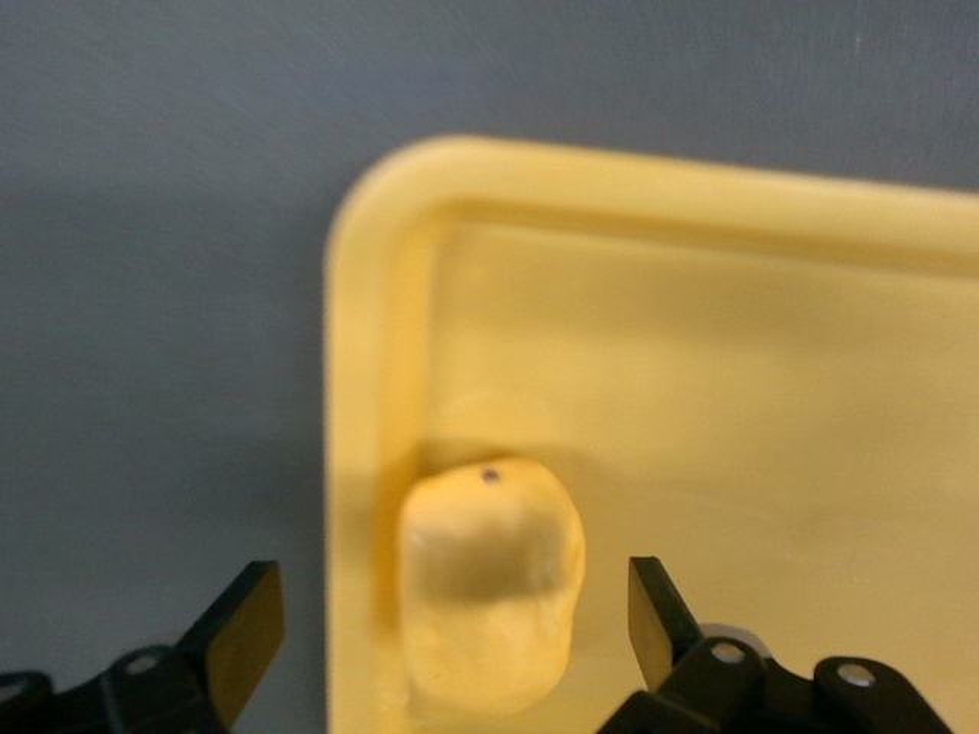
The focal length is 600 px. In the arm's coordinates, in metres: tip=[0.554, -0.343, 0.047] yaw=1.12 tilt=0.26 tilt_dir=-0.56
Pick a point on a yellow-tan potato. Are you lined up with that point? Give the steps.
Yellow-tan potato: at (491, 589)
Going straight down, the gripper lands at: (461, 558)
Error right in the image ≈ 0.009 m
Error up in the image ≈ -0.010 m
Image right, in the arm's axes = (cos(yaw), sin(yaw)) = (cos(1.12), sin(1.12)) = (0.436, 0.900)
Image up, in the arm's axes = (-sin(yaw), cos(yaw)) = (-0.900, 0.436)
Move = error right × image right + error up × image up = 0.009 × (0.436, 0.900) + (-0.010) × (-0.900, 0.436) = (0.013, 0.004) m
Goal = tip + move = (0.554, -0.343) + (0.013, 0.004) = (0.567, -0.339) m
Distance to move = √(0.013² + 0.004²) = 0.014 m
Lined up (within 0.02 m)? 0.014 < 0.02, so yes
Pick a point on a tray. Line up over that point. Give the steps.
Tray: at (736, 383)
Going straight down, the gripper lands at: (461, 558)
Error right in the image ≈ 0.090 m
Error up in the image ≈ 0.043 m
Image right, in the arm's axes = (cos(yaw), sin(yaw)) = (cos(1.12), sin(1.12)) = (0.436, 0.900)
Image up, in the arm's axes = (-sin(yaw), cos(yaw)) = (-0.900, 0.436)
Move = error right × image right + error up × image up = 0.090 × (0.436, 0.900) + 0.043 × (-0.900, 0.436) = (0.001, 0.100) m
Goal = tip + move = (0.554, -0.343) + (0.001, 0.100) = (0.555, -0.243) m
Distance to move = √(0.001² + 0.100²) = 0.100 m
Already lined up (within 0.02 m)? 0.100 ≥ 0.02, so no
